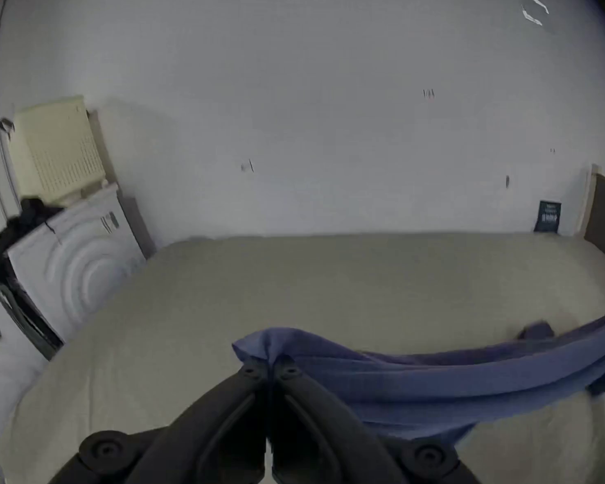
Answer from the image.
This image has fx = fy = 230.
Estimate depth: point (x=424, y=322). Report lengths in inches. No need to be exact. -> 16 inches
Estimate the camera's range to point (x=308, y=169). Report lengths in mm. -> 765 millimeters
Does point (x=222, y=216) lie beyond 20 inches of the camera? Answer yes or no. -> yes
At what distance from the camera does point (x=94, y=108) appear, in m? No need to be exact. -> 0.70 meters
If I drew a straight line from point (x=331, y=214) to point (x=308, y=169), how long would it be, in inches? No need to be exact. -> 7 inches
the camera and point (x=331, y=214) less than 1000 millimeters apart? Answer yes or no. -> yes
